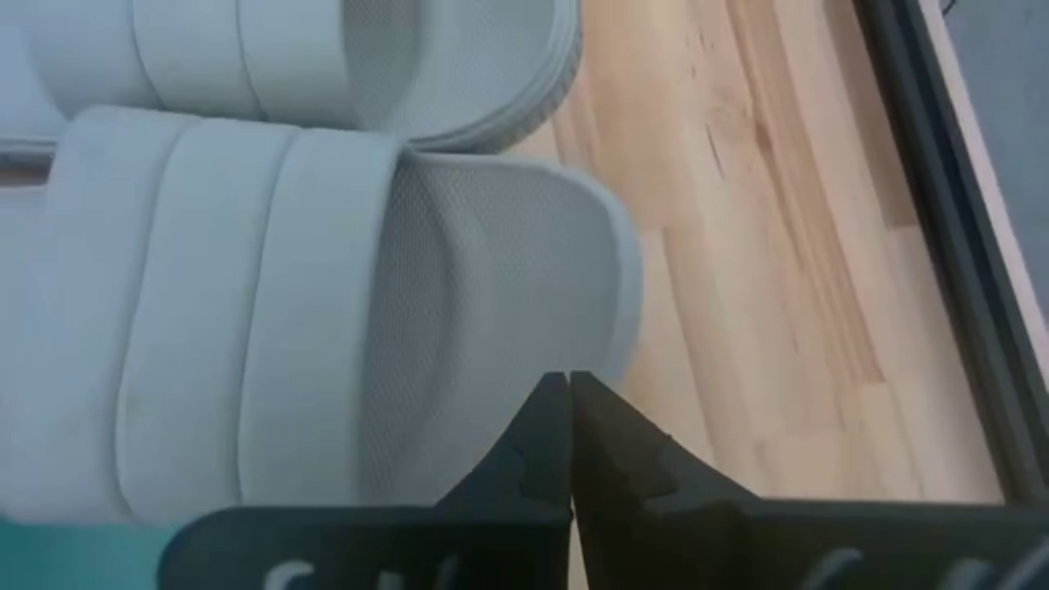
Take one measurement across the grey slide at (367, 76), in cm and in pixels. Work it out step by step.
True size: about 12.8 cm
Edges: (40, 76), (572, 76)
Size in pixels = 572 - 40 = 532 px
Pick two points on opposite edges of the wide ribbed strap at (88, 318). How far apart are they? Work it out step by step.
True size: about 8.9 cm
Edges: (55, 519), (123, 112)
Size in pixels = sqrt((123 - 55)^2 + (519 - 112)^2) = 413 px
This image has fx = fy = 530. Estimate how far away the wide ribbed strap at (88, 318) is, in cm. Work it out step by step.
Depth = focal length * true size / size in pixels = 530 * 8.9 / 413 = 11.4 cm
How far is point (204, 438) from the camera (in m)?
0.108
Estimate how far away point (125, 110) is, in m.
0.121
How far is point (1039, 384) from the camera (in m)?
0.254
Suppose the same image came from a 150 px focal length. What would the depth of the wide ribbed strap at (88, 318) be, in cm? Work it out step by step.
Depth = focal length * true size / size in pixels = 150 * 8.9 / 413 = 3.2 cm
